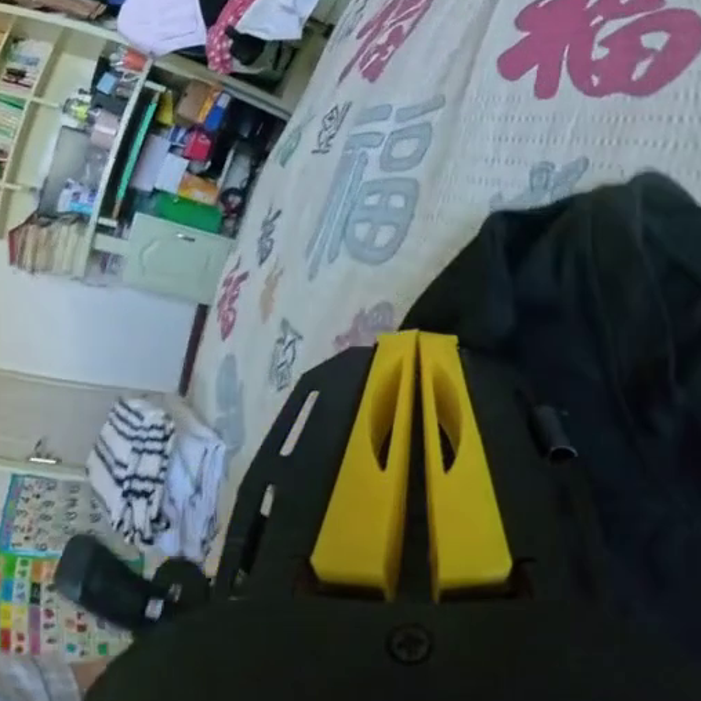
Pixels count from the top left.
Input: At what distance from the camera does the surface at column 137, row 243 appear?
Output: Approximately 1.66 meters
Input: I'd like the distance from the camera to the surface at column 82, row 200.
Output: Approximately 1.61 meters
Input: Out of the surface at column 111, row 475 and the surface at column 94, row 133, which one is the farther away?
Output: The surface at column 94, row 133
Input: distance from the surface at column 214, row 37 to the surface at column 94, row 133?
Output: Approximately 0.97 meters
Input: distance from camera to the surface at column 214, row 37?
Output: Approximately 0.84 meters
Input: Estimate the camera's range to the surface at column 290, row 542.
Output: Approximately 0.07 meters
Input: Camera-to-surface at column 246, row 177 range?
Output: Approximately 2.13 meters
